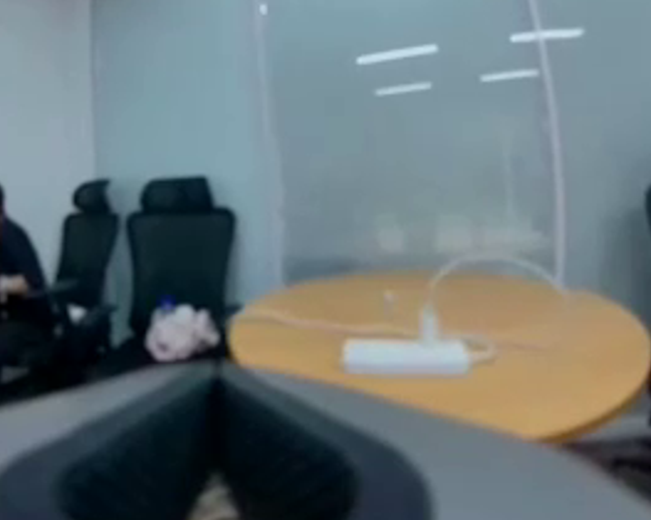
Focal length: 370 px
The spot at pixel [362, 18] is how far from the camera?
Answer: Around 1.31 m.
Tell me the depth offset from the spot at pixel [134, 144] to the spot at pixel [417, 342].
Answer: Around -0.94 m.
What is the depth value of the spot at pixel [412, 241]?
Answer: Around 1.46 m.
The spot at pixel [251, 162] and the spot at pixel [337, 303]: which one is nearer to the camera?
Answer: The spot at pixel [337, 303].
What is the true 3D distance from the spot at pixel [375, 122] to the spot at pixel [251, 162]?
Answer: Around 0.55 m.
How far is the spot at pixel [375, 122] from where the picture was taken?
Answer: Around 1.39 m.
